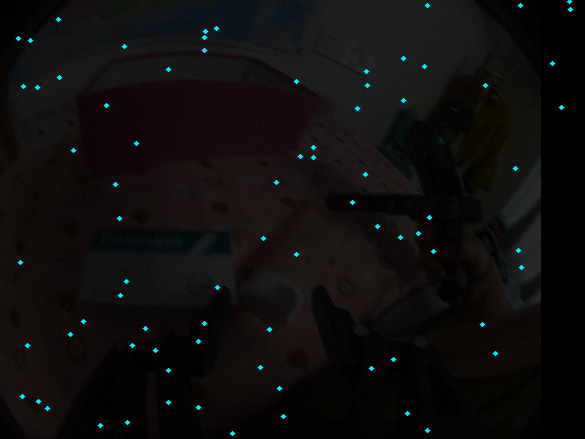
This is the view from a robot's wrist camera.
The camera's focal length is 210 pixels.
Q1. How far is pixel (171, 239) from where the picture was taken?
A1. Approx. 14.3 centimeters.

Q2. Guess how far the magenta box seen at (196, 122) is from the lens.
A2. Approx. 18.9 centimeters.

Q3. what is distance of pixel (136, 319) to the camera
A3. Approx. 11.5 centimeters.

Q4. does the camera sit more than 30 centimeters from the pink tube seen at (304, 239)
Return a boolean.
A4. False

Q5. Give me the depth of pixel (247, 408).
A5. Approx. 10.3 centimeters.

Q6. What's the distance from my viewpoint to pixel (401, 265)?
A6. Approx. 23.3 centimeters.

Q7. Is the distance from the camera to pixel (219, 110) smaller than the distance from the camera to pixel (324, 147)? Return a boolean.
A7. True

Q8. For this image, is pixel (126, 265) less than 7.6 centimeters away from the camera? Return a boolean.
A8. False

